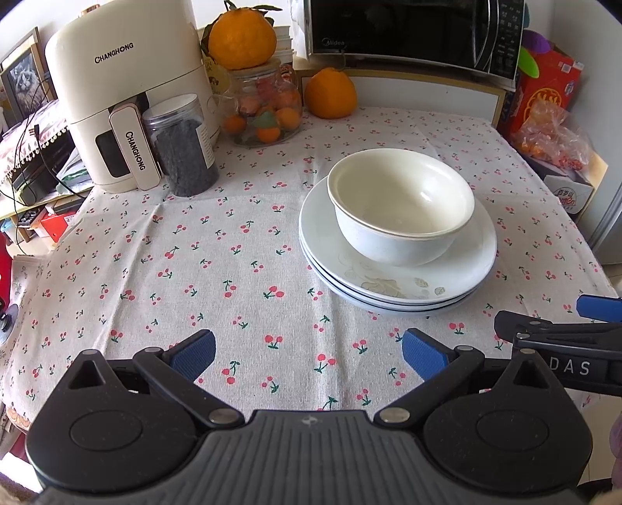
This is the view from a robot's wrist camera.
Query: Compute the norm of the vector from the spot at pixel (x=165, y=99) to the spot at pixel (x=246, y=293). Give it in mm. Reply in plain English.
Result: Roughly 279mm.
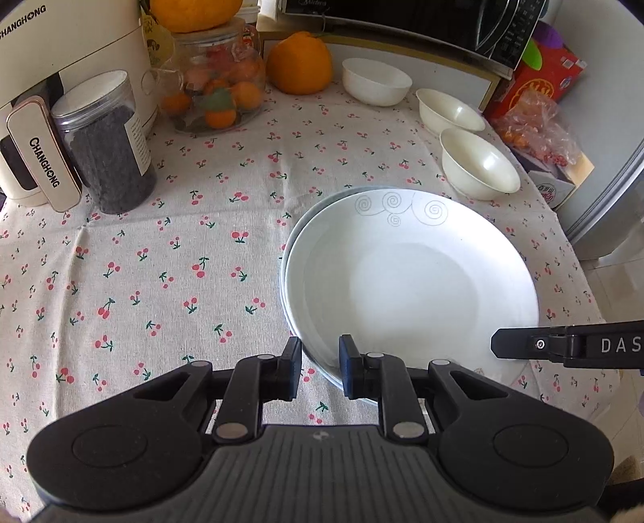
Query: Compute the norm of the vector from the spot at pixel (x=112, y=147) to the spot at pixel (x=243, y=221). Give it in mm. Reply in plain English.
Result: Roughly 134mm.
